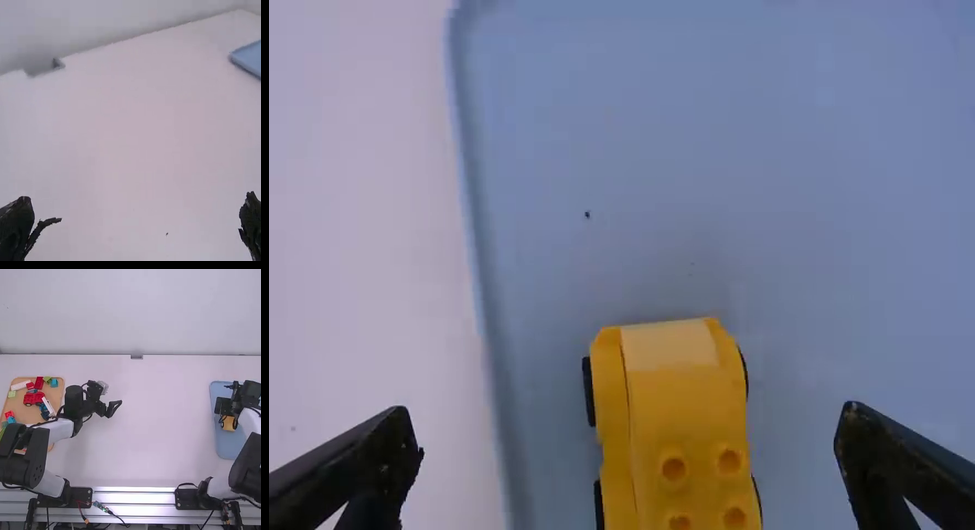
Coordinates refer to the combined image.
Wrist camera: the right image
Laterally, the yellow car near (682,424) lies away from the gripper tips by 16 millimeters to the right.
The remaining forward travel before the fingers are even with the yellow car near (682,424) is 22 millimeters.
